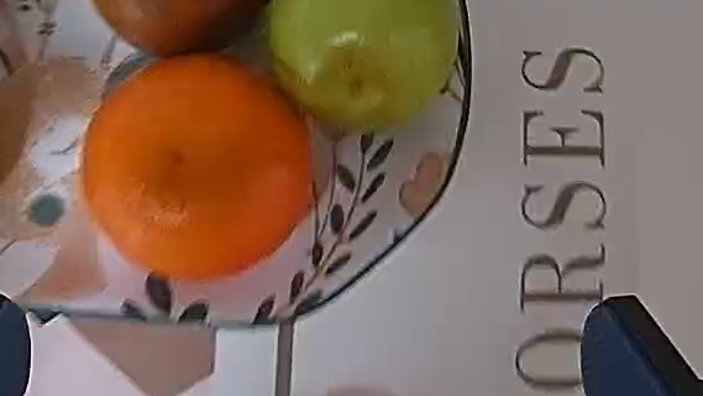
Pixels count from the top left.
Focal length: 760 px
[request] For the green apple at x=362, y=31 to end up at the bright orange at x=198, y=165, does it shift right or left?
[reply] left
[request] When the patterned plate at x=405, y=193 is moved to the bright orange at x=198, y=165, does it go right or left in the photo?
[reply] left
[request] Is the width of the bright orange at x=198, y=165 smaller than 3.8cm? Write 1 for yes and 0 for no.
[reply] 0
[request] With respect to the bright orange at x=198, y=165, does the green apple at x=362, y=31 appear down or up in the frame?
[reply] up
[request] To put the patterned plate at x=405, y=193 at the green apple at x=362, y=31, which way in the frame must it move? Answer with up or down.
[reply] up
